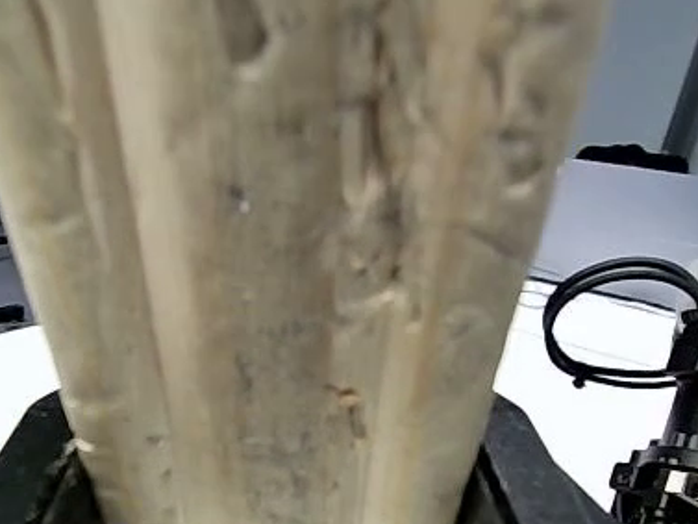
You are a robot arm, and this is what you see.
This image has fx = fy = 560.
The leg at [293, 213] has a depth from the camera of 4.7 centimetres.
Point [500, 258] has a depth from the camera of 5.2 centimetres.
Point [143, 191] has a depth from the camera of 4.5 centimetres.
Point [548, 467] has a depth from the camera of 6.5 centimetres.
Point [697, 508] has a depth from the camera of 24.7 centimetres.
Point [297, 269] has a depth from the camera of 4.9 centimetres.
